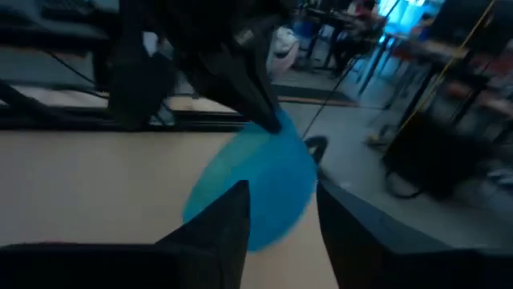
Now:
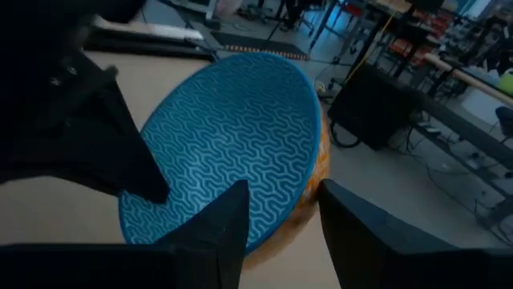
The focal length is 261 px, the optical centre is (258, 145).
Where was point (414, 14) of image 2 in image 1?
[473, 59]
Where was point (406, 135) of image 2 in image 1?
[476, 187]
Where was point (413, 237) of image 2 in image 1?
on the gripper
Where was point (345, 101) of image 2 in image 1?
[401, 149]
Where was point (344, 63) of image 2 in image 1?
[396, 109]
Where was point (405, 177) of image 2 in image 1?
[478, 234]
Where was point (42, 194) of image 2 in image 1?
hidden
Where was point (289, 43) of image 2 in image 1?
[337, 91]
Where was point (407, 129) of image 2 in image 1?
[476, 181]
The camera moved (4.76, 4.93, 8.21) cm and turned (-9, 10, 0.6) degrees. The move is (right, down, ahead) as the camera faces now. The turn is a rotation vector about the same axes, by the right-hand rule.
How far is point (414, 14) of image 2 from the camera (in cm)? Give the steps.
In image 1: (473, 59)
Lens distortion: small
Corrected for the turn = (473, 59) rotated by (9, -10, -0.6) degrees = (415, 22)
Shift in y = 22 - 14 = 8 px, too small to triangulate
Depth ~ 232.2 cm
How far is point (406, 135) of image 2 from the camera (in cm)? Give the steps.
In image 1: (476, 187)
Lens distortion: small
Corrected for the turn = (476, 187) rotated by (9, -10, -0.6) degrees = (406, 141)
Shift in y = 141 - 135 = 6 px, too small to triangulate
Depth ~ 232.6 cm
